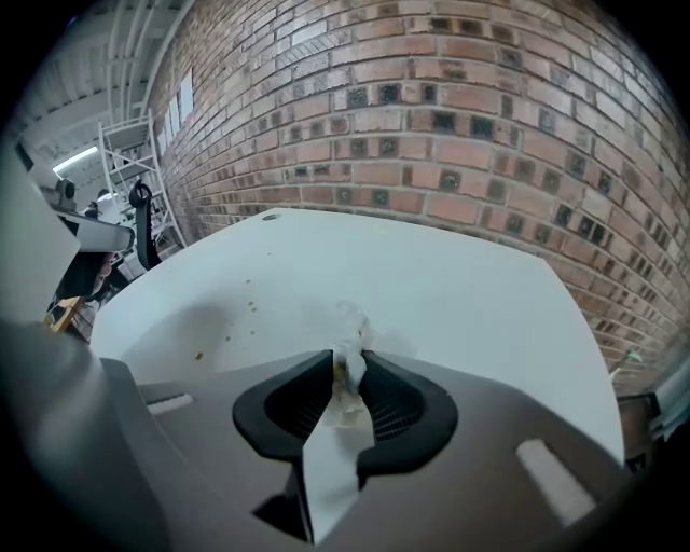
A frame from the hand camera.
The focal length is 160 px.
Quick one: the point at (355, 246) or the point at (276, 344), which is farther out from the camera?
The point at (355, 246)
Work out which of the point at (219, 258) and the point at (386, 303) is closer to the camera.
The point at (386, 303)
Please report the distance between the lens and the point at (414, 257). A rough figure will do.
24 centimeters
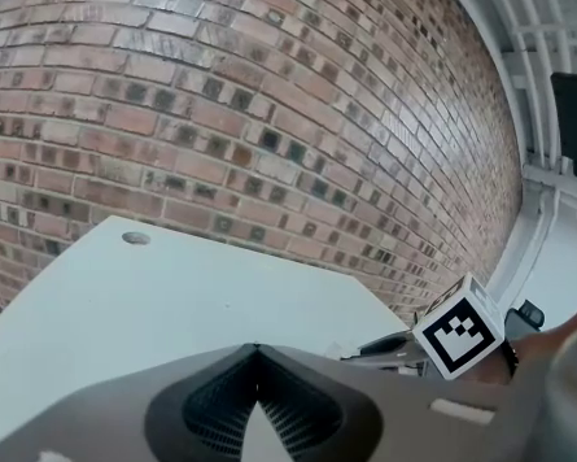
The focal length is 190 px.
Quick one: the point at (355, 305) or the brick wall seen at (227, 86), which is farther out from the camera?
The point at (355, 305)
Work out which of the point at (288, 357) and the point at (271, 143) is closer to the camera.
The point at (288, 357)
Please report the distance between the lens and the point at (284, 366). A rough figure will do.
8 centimeters
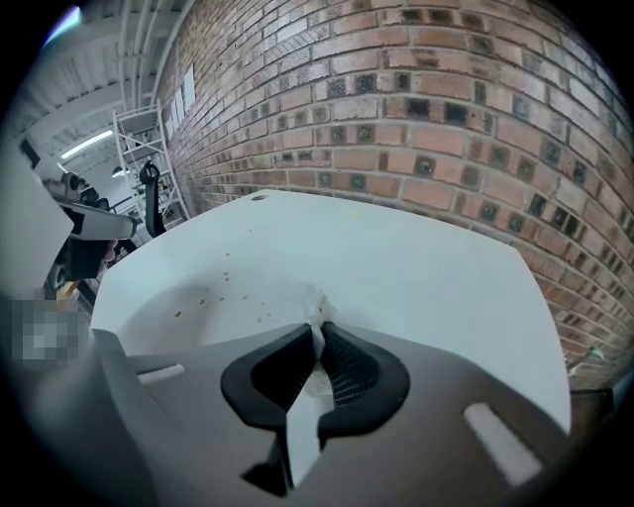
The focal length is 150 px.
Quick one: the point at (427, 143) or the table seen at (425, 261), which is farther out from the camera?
The point at (427, 143)
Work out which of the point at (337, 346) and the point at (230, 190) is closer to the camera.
The point at (337, 346)
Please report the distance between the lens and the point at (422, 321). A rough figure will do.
11 centimeters
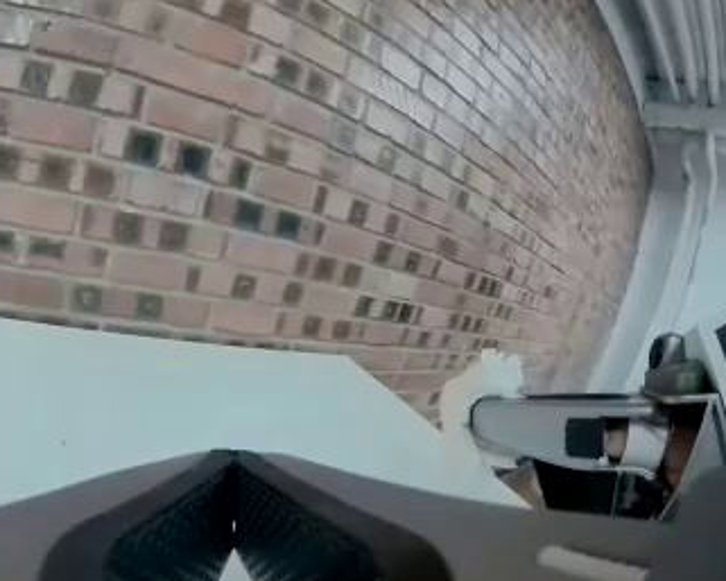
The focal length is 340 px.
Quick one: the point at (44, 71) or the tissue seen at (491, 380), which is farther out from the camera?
The point at (44, 71)
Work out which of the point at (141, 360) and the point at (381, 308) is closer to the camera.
The point at (141, 360)
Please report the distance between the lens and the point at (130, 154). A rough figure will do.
37 centimeters
